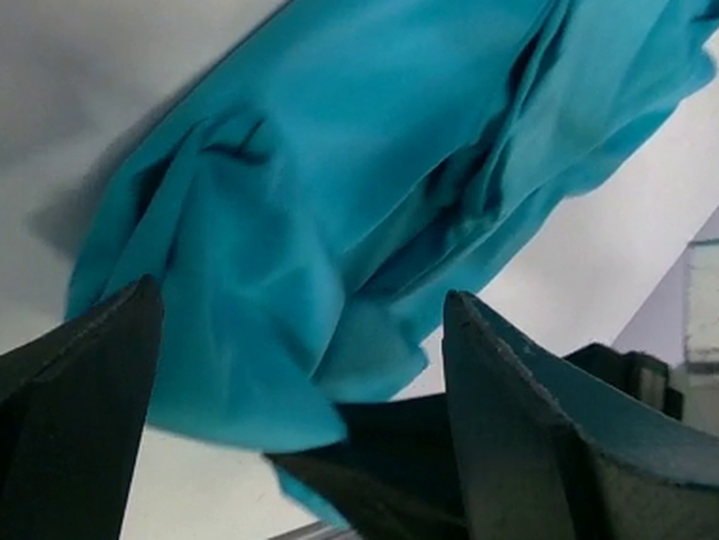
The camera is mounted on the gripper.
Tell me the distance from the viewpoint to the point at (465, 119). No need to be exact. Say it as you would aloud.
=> Ten inches.
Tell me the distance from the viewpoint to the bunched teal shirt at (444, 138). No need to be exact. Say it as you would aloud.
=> Ten inches.
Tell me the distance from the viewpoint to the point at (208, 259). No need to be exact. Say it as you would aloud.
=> Eight inches.
